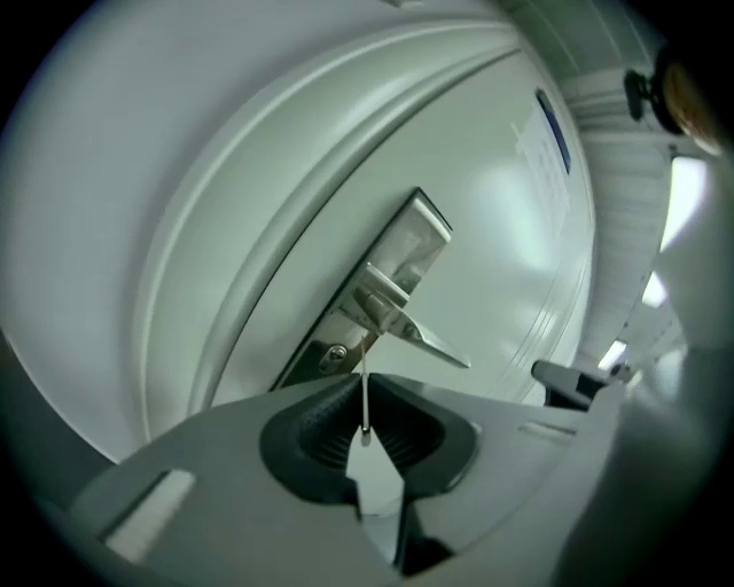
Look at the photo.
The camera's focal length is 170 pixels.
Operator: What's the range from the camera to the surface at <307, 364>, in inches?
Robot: Depth: 6.5 inches.
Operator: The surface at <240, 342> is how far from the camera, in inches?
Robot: It's roughly 5.7 inches from the lens.
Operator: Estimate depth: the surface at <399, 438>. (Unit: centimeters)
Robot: 7.3 centimeters.
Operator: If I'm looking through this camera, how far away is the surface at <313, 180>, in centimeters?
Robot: It's 13.0 centimeters away.
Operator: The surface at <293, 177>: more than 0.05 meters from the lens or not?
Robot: Yep
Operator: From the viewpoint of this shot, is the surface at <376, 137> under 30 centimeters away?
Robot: Yep
